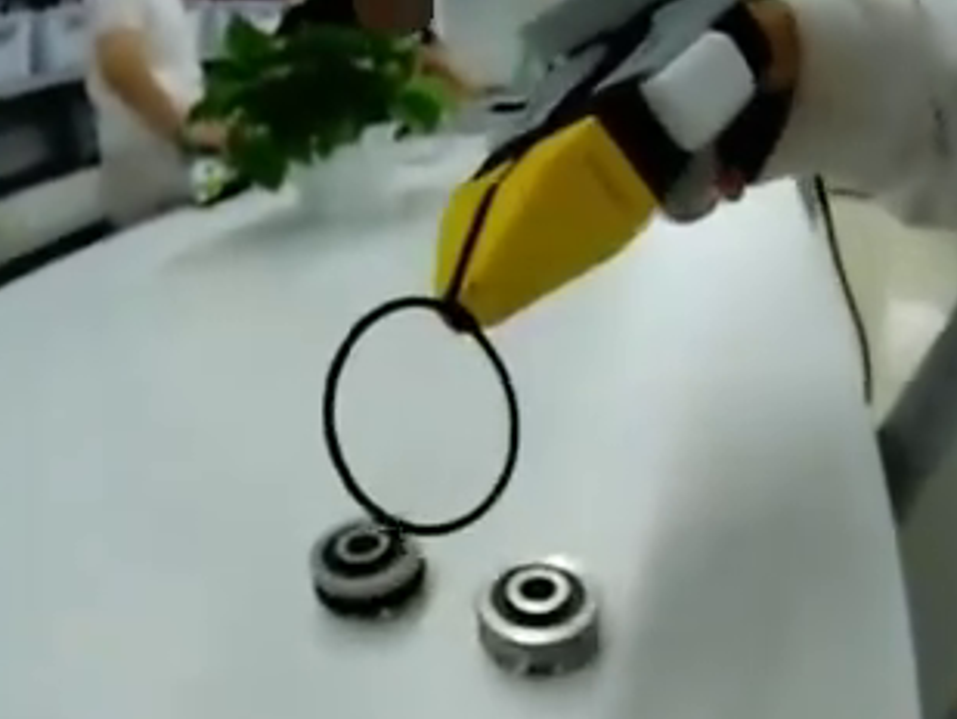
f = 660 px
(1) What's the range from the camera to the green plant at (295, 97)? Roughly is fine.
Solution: 69 centimeters from the camera.
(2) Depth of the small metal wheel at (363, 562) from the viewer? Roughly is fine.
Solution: Roughly 23 centimeters from the viewpoint.
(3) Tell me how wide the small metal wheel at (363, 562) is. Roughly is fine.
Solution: Looks like 4 centimeters.
